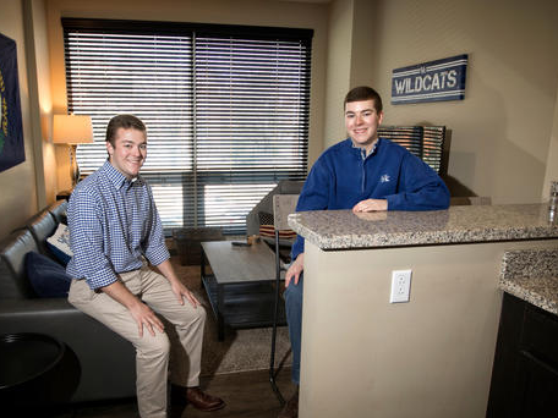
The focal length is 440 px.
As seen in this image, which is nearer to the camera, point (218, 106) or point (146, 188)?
point (146, 188)

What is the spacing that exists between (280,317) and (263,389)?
69 cm

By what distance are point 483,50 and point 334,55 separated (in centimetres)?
222

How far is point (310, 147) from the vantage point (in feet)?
18.2

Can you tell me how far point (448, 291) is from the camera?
161 cm

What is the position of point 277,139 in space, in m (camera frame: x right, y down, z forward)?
(-0.04, -0.85, 5.49)

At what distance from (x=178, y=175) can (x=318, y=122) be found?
72.3 inches

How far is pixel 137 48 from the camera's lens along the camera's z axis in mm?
4869

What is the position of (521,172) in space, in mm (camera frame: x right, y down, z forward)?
(1512, -223, 2934)

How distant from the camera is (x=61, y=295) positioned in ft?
7.08

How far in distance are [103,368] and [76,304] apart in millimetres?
356

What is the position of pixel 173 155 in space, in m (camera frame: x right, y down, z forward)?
(-1.27, -0.63, 5.16)

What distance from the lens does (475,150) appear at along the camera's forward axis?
3288mm

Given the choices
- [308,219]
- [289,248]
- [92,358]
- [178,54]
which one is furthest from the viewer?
[178,54]

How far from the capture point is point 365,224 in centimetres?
158

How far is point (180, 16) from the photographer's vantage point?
4847mm

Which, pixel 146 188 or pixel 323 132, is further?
pixel 323 132

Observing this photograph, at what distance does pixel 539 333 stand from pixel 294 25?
4.54 meters

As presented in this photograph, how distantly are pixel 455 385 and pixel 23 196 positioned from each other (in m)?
3.50

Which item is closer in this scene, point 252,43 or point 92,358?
point 92,358

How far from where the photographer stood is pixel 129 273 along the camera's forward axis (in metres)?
2.12

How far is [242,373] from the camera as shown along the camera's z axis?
256 centimetres

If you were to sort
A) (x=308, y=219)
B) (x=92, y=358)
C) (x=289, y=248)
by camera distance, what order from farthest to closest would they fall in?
(x=289, y=248) > (x=92, y=358) > (x=308, y=219)
